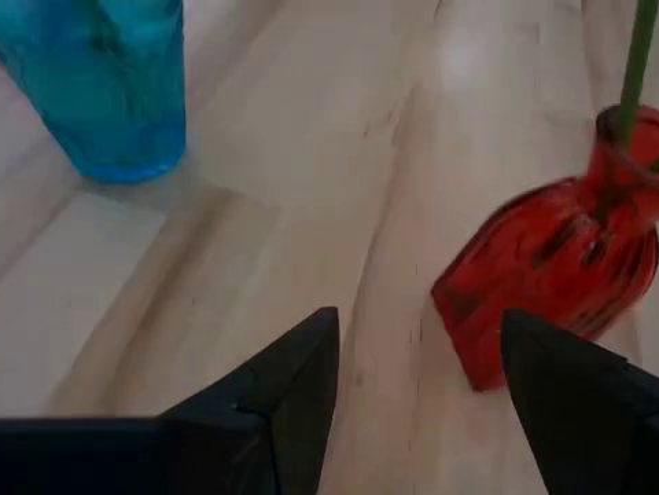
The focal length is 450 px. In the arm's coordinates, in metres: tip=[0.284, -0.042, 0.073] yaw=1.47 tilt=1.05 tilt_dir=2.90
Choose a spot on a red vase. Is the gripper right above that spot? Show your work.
Red vase: pixel (571, 261)
Where the gripper would land: (362, 425)
Error right in the picture: about 0.048 m
Error up in the picture: about 0.029 m
Picture right, in the arm's axes = (cos(yaw), sin(yaw)) = (cos(1.47), sin(1.47)) = (0.101, 0.995)
Picture up, in the arm's axes = (-sin(yaw), cos(yaw)) = (-0.995, 0.101)
Move = error right * picture right + error up * picture up = 0.048 * (0.101, 0.995) + 0.029 * (-0.995, 0.101) = (-0.024, 0.051) m
New position = tip + move = (0.284, -0.042) + (-0.024, 0.051) = (0.260, 0.009) m
Length of the move = sqrt((-0.024)^2 + 0.051^2) = 0.056 m
Lined up (within 0.02 m)? 0.056 >= 0.02, so no
